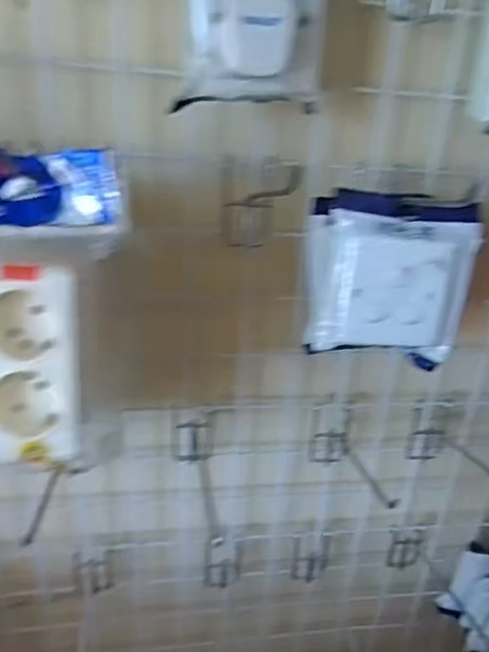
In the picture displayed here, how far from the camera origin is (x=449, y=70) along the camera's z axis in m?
0.510

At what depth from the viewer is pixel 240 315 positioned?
551 mm

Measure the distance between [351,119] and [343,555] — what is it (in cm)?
50.9

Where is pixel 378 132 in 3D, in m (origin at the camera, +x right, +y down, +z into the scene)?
(0.115, -0.162, 0.514)

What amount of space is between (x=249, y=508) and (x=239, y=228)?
336 millimetres

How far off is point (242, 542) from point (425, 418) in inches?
10.11

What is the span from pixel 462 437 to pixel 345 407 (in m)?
0.160

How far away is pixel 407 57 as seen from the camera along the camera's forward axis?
0.530 meters

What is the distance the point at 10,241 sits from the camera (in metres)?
0.335

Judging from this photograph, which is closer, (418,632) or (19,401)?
(19,401)

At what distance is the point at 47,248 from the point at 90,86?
0.639 feet

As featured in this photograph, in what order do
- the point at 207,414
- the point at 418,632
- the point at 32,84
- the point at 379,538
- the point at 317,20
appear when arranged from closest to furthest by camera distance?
the point at 317,20, the point at 32,84, the point at 207,414, the point at 379,538, the point at 418,632

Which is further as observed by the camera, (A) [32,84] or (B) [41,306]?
(A) [32,84]

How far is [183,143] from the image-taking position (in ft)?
1.645

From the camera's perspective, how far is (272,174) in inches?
19.94

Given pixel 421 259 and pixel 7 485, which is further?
pixel 7 485

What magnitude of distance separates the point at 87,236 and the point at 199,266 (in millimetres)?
194

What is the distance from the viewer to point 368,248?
0.451m

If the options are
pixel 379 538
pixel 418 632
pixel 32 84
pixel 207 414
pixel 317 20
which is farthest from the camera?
pixel 418 632

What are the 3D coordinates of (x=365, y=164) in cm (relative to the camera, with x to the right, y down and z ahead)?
(10.4, -13.6, 51.2)

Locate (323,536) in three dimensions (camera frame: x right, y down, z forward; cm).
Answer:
(9.7, 25.9, 68.5)

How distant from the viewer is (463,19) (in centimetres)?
49.0

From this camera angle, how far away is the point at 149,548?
0.654 m
